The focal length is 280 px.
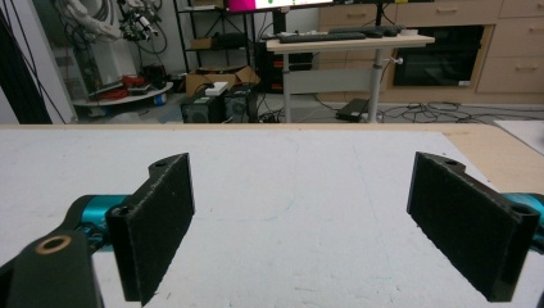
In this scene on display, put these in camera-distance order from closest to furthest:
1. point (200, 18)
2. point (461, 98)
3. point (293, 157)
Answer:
point (293, 157), point (461, 98), point (200, 18)

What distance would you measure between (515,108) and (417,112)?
75.7 cm

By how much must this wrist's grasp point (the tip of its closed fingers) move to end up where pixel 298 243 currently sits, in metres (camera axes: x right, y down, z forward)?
(0.012, 0.065, 0.109)

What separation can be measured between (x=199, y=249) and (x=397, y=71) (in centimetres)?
254.0

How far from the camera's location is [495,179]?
30.7cm

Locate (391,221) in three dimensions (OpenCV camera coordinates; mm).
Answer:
(103, 58, 238)

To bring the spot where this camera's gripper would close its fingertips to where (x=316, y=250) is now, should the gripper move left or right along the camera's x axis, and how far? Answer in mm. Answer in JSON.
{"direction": "right", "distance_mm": 25}

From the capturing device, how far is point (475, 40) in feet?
7.115

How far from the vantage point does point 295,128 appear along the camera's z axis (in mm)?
431

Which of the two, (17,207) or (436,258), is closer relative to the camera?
(436,258)

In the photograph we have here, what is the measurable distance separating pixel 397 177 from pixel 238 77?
2186mm

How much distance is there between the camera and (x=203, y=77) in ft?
8.231

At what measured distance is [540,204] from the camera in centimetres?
7.1

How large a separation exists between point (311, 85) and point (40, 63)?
1.965 m

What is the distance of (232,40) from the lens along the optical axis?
287.0 cm

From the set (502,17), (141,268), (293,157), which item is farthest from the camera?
(502,17)

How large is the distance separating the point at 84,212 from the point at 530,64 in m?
3.013

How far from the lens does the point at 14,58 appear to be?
1.131 metres

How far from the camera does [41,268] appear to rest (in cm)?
5.0

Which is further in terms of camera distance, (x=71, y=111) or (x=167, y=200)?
(x=71, y=111)

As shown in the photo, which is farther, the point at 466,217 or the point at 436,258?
the point at 436,258

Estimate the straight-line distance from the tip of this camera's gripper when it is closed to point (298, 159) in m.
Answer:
0.231

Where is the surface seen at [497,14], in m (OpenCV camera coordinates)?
(1.670, -1.029, 2.053)

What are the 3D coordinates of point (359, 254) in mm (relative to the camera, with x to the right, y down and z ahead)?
(66, 76, 208)

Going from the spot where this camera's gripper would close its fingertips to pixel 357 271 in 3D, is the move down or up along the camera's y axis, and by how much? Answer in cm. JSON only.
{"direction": "down", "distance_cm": 7.6}

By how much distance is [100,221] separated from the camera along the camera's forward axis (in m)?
0.072

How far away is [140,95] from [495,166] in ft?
9.470
